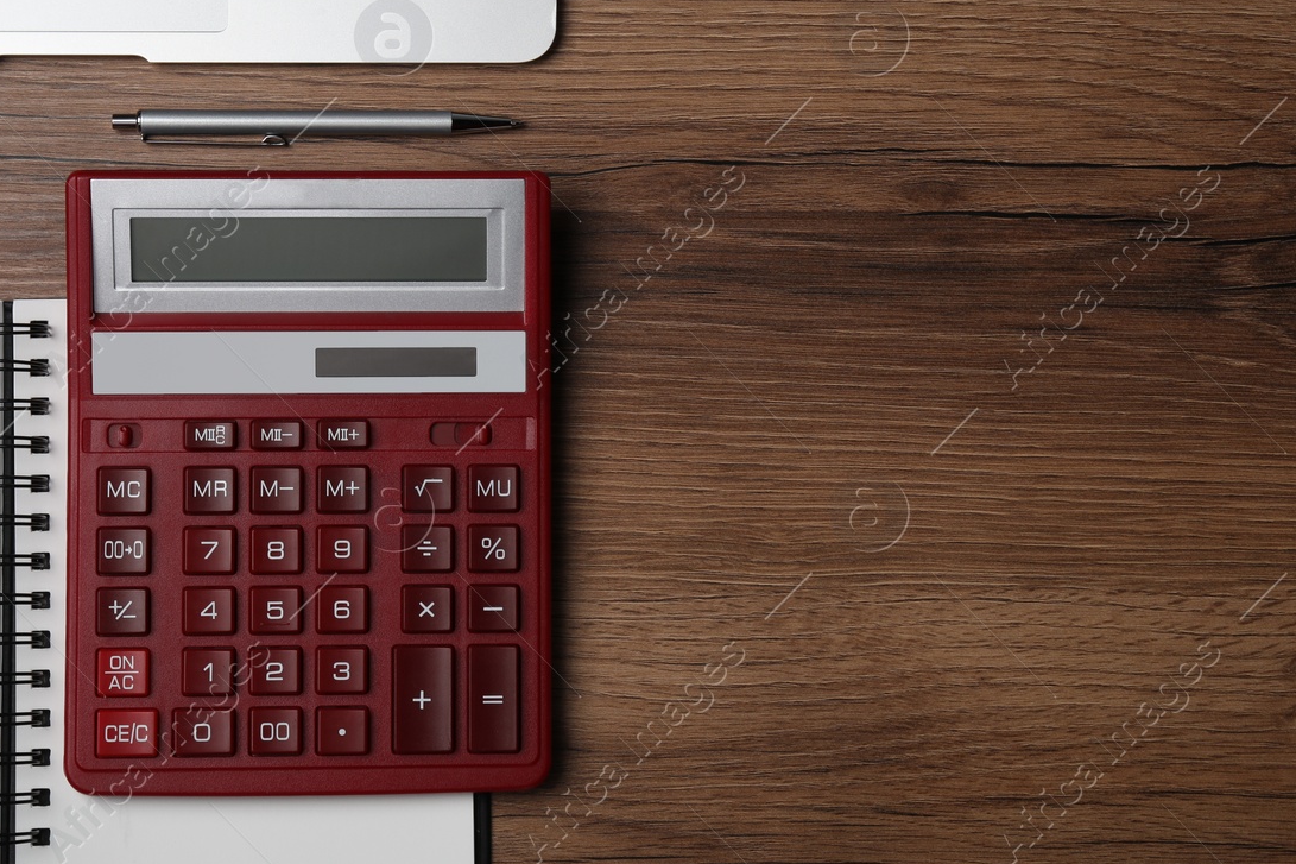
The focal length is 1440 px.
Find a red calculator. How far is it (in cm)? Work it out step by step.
Position in the image: (309, 484)
Opposite edges: (309, 176), (309, 792)
Apparent size = 792 - 176 = 616 px
True size ≈ 20.0 cm
Distance from the camera = focal length × true size / apparent size = 1440 × 20.0 / 616 = 46.8 cm
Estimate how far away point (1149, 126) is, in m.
0.504
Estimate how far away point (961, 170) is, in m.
0.501
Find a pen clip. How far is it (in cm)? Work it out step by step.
Position in the image: (220, 139)
Opposite edges: (138, 136), (298, 139)
Apparent size = √((298 - 138)² + (139 - 136)²) = 160 px
True size ≈ 5.4 cm
Distance from the camera = focal length × true size / apparent size = 1440 × 5.4 / 160 = 48.6 cm
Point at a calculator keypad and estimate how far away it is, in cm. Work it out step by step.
Position in the image: (309, 591)
Opposite edges: (96, 594), (533, 582)
Apparent size = √((533 - 96)² + (594 - 582)²) = 437 px
True size ≈ 14.1 cm
Distance from the camera = focal length × true size / apparent size = 1440 × 14.1 / 437 = 46.5 cm
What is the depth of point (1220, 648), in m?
0.495
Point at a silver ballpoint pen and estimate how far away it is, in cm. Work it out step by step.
Position in the image: (298, 125)
Opposite edges: (112, 125), (518, 125)
Apparent size = 518 - 112 = 406 px
True size ≈ 13.6 cm
Distance from the camera = focal length × true size / apparent size = 1440 × 13.6 / 406 = 48.2 cm
